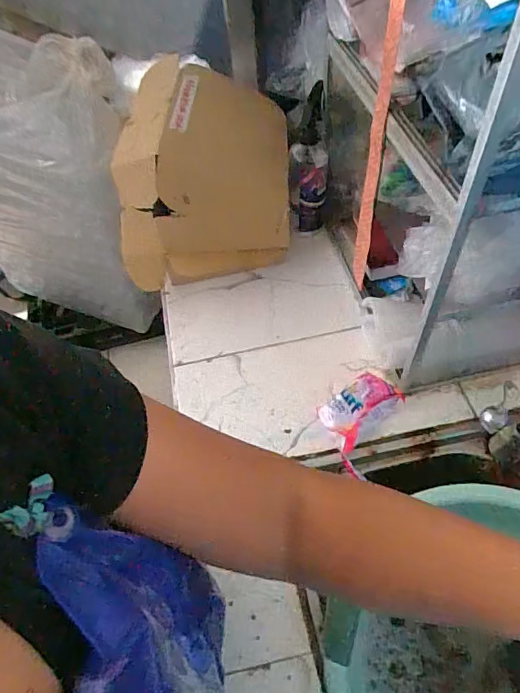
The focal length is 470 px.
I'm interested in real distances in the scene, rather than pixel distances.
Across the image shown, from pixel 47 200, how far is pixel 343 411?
43.61 inches

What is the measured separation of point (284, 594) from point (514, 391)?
1.308 feet

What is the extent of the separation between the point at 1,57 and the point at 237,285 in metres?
0.948

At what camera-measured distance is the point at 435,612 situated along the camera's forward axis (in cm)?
28.5

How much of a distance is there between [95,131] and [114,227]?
241 mm

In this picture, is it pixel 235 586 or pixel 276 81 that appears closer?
pixel 235 586

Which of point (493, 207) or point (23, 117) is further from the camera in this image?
point (23, 117)

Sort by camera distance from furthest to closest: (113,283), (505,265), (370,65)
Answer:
(113,283) → (370,65) → (505,265)

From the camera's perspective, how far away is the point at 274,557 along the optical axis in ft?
1.016

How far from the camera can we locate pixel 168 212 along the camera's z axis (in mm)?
692

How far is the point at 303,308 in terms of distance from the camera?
77.3 centimetres

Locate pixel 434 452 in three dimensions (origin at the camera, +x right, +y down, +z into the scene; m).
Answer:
(0.233, 0.142, 0.625)

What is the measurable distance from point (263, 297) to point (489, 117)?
1.587 ft

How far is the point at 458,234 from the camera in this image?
0.435 m

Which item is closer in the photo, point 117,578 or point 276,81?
point 117,578

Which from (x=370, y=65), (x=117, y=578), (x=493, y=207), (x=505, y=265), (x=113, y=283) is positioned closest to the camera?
(x=117, y=578)

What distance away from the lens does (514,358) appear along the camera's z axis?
0.659 meters

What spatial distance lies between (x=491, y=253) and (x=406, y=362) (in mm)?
201

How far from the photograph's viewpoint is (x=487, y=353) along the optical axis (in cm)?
64.9

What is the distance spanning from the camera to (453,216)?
424 mm

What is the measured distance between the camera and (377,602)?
0.301 meters

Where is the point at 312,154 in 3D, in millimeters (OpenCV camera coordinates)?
(84, -308, 749)

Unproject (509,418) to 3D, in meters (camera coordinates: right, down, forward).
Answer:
(0.332, 0.095, 0.620)
